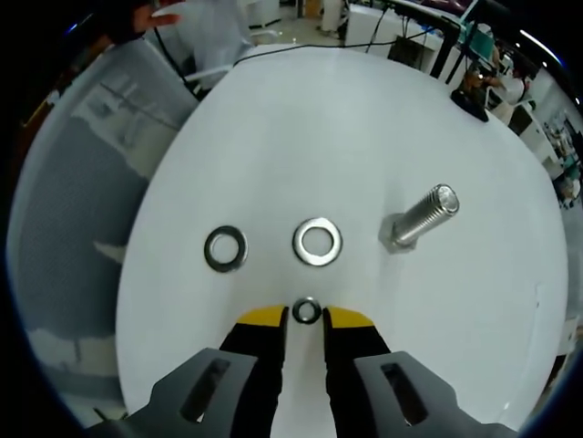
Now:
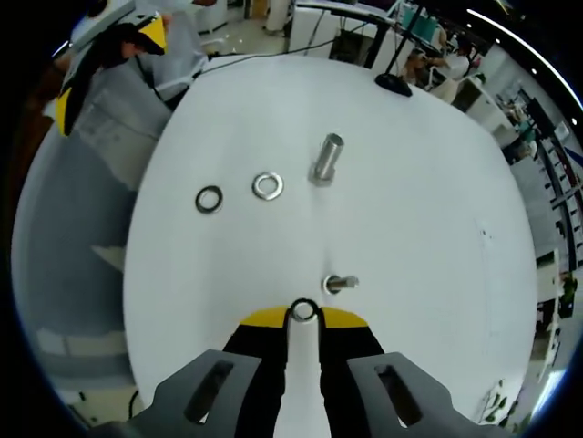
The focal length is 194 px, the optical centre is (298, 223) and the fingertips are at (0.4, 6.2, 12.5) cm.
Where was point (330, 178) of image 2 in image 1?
[411, 244]
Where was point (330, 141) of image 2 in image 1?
[434, 201]
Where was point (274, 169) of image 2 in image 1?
[330, 215]
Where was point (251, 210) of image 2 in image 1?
[288, 277]
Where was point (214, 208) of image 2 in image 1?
[231, 264]
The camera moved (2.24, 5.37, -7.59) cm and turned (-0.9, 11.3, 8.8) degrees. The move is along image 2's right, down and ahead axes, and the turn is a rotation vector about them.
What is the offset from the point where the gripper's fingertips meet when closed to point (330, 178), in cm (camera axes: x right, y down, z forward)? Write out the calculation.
Same point in image 1: (411, 244)
Lens distortion: large, but it mostly cancels out here
With the camera's turn undone = (411, 244) rotated by (0.9, -11.3, -8.8) degrees = (366, 226)
Shift in y = 226 − 178 = 48 px
Pixels from centre = 226 − 223 = 3 px
Depth = (focal length × move down − pixels from centre × move ahead) ÷ shift = (194 × 5.37 − 3 × (-7.59)) ÷ 48 = (1041.78 − (-22.77)) ÷ 48 = 1064.55 ÷ 48 = 22.2 cm
Right of the camera ≈ 3.8 cm
Down from the camera ≈ -5.3 cm
From the fingertips = (right, down, depth) − fingertips = (3.8, -5.3, 22.2) − (0.4, 6.2, 12.5) = (3.4, -11.5, 9.7) cm
If I closed now, would that point be between the fingertips? no
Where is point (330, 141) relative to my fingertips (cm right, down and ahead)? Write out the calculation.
Same point in image 1: (434, 201)
Lens distortion: too large to triangulate
Depth ≈ 16.6 cm
Right of the camera ≈ 2.9 cm
Down from the camera ≈ -7.5 cm
From the fingertips = (right, down, depth) − fingertips = (2.9, -7.5, 16.6) − (0.4, 6.2, 12.5) = (2.5, -13.7, 4.1) cm
If I closed now, would that point be between the fingertips? no
